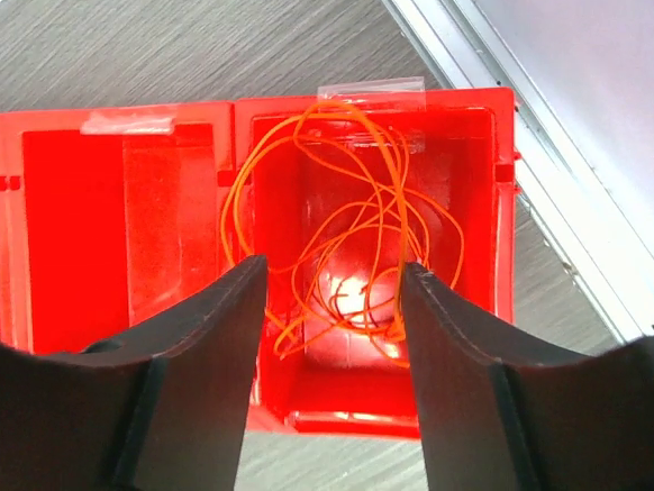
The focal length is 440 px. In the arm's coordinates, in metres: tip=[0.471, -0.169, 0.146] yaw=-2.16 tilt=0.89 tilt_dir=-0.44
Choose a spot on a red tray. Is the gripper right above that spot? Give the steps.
Red tray: at (99, 224)
Spot straight below the gripper: (371, 252)
Gap right in the picture ≈ -0.163 m
Gap up in the picture ≈ 0.016 m
Picture right, in the arm's axes = (cos(yaw), sin(yaw)) = (cos(-2.16), sin(-2.16)) = (-0.556, -0.831)
Picture up, in the arm's axes = (-sin(yaw), cos(yaw)) = (0.831, -0.556)
Move = gap right × picture right + gap up × picture up = -0.163 × (-0.556, -0.831) + 0.016 × (0.831, -0.556) = (0.104, 0.127) m
Target = tip + move = (0.471, -0.169) + (0.104, 0.127) = (0.575, -0.042) m
Length of the move = √(0.104² + 0.127²) = 0.164 m
Lined up (within 0.02 m)? 0.164 ≥ 0.02, so no
